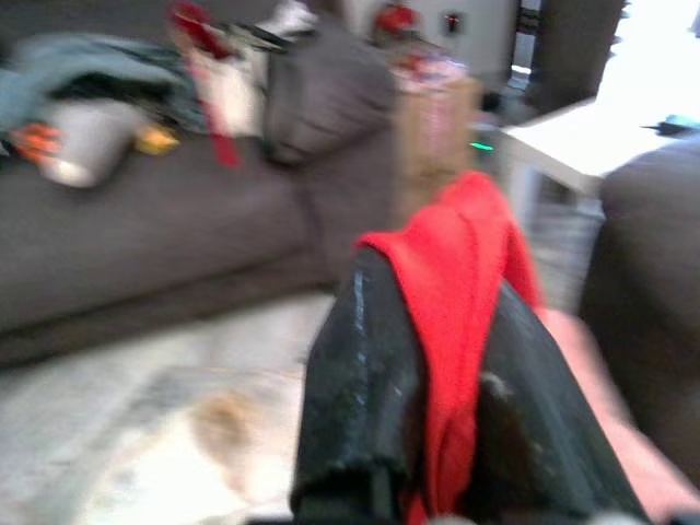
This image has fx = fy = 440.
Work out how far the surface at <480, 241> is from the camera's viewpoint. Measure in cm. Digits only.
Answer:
6.9
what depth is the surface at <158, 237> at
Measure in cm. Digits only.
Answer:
83.5
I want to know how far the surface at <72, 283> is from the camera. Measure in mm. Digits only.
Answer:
848
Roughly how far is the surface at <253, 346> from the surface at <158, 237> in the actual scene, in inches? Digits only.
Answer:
13.2
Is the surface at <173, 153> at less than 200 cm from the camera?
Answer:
yep
